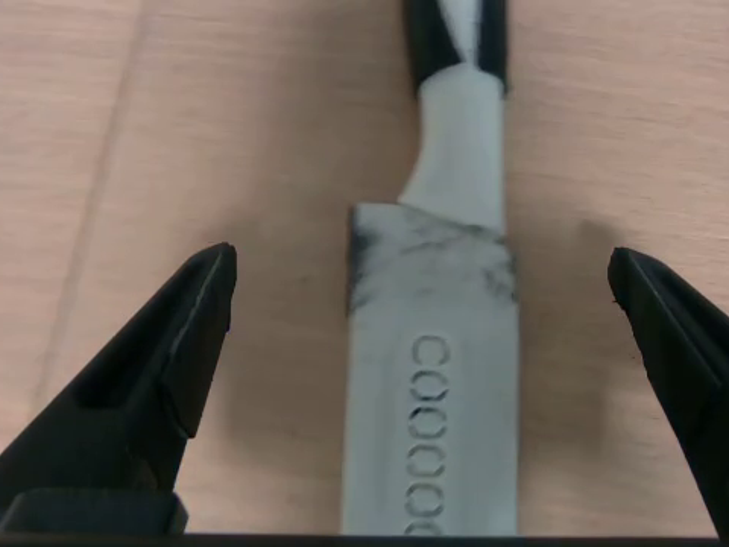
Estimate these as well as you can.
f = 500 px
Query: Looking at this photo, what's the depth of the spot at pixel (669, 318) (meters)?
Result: 0.09
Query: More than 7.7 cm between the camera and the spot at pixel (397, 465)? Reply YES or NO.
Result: YES
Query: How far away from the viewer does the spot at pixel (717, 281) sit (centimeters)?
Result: 13
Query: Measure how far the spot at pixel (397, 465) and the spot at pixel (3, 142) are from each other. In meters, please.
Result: 0.15
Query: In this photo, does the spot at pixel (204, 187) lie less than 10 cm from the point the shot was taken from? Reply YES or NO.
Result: NO
